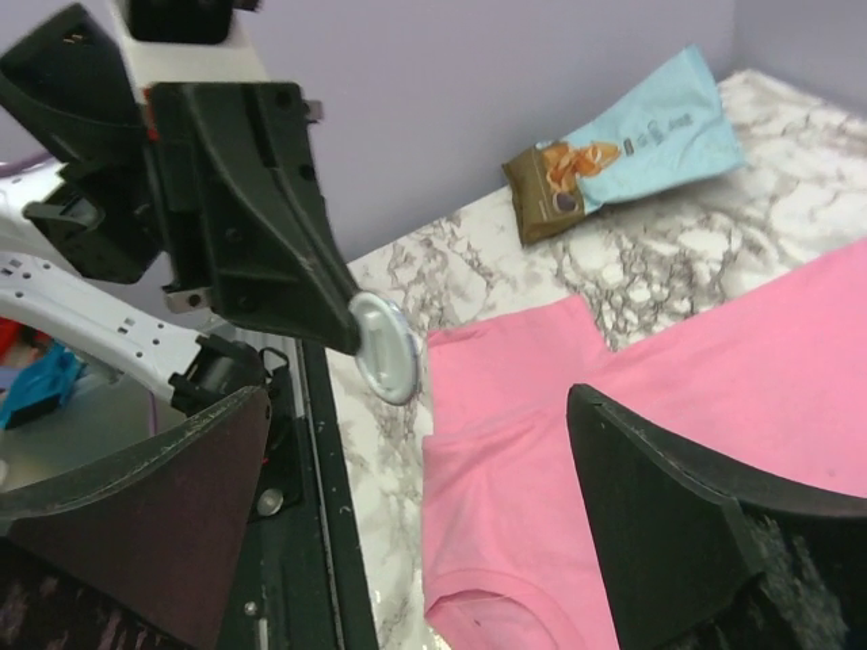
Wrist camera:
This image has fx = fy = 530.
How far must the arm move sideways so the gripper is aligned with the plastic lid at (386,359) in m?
0.011 metres to the left, approximately.
